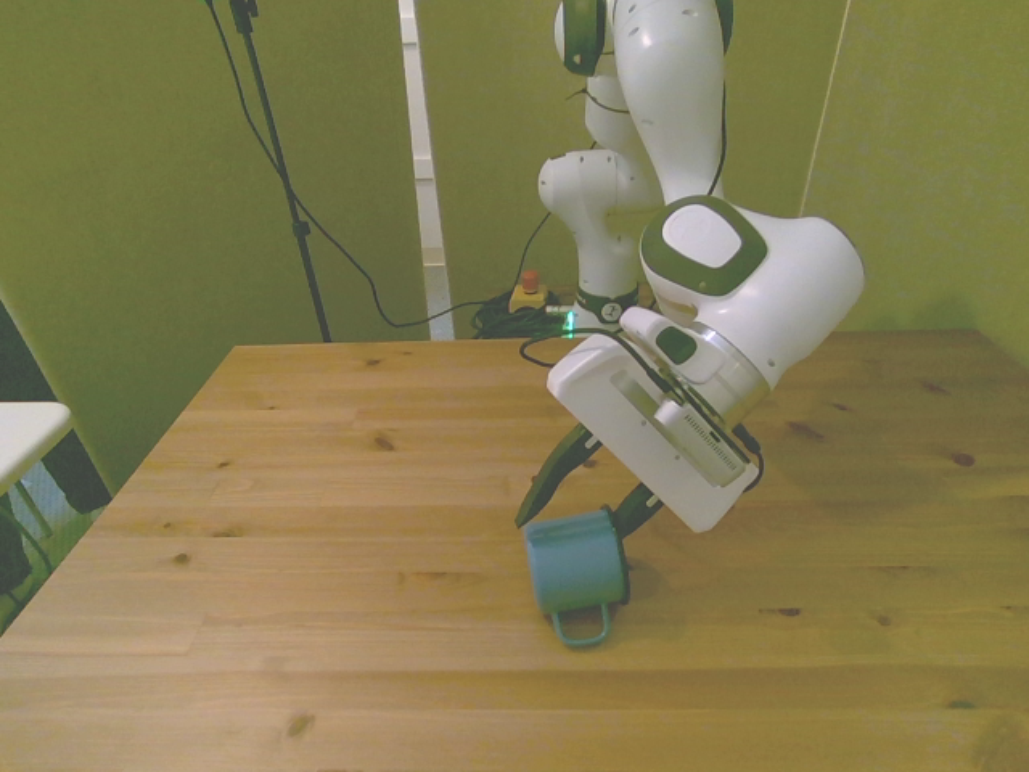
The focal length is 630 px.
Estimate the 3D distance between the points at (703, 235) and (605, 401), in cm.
15.7
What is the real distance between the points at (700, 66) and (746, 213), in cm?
17.6
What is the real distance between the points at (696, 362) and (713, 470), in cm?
10.6
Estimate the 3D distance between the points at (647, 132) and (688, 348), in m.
0.296
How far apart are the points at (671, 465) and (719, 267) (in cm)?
16.4
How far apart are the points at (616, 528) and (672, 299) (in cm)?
20.4
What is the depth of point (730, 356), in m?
0.487
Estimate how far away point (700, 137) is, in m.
0.648
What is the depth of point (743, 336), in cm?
48.9
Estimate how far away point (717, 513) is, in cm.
54.4
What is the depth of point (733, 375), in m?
0.487
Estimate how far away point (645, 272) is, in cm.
55.3
